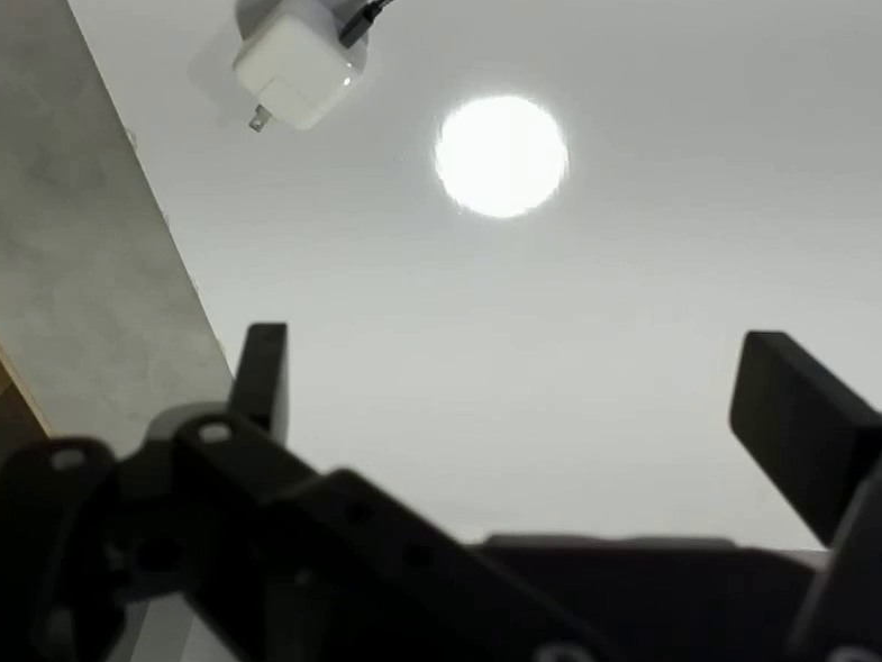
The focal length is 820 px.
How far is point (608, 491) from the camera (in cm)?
56.6
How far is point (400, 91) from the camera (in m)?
0.389
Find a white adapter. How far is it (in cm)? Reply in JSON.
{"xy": [299, 70], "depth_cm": 35.8}
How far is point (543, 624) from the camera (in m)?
0.073
